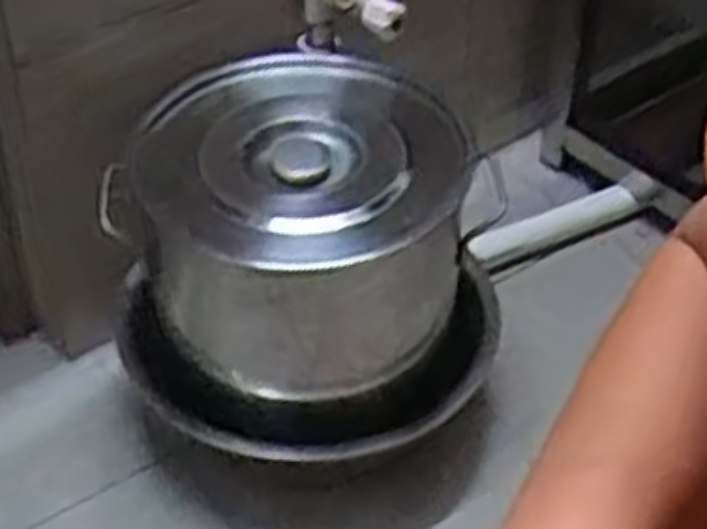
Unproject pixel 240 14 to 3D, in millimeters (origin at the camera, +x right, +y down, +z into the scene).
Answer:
(-119, -265, 1291)

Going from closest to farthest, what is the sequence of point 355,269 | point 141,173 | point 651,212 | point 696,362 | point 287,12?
point 696,362 < point 355,269 < point 141,173 < point 287,12 < point 651,212

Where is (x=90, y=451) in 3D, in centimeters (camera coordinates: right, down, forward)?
(-26.9, 19.1, 126.0)

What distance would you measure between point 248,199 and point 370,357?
182 mm

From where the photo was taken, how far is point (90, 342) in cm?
146.1

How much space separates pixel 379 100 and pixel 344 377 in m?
0.281

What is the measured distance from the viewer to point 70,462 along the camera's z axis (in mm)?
1251

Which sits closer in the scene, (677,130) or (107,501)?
(107,501)

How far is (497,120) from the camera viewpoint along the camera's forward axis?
162.7 centimetres

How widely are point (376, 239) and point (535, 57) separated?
67.7cm

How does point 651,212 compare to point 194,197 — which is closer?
point 194,197

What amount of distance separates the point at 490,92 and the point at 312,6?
405 mm

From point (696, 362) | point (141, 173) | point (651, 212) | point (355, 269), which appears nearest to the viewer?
point (696, 362)

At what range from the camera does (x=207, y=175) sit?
44.24 inches

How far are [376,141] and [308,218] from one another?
12.4 centimetres

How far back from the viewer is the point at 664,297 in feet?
1.439

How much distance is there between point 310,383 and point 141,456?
0.688 feet

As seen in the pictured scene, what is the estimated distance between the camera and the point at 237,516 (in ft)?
4.167

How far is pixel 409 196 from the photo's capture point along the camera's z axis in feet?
3.585

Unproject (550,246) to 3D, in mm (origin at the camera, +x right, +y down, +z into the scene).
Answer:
(246, -23, 1557)

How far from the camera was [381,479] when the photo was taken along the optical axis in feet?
4.311

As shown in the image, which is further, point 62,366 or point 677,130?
point 677,130

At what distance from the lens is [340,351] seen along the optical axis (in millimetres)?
1096
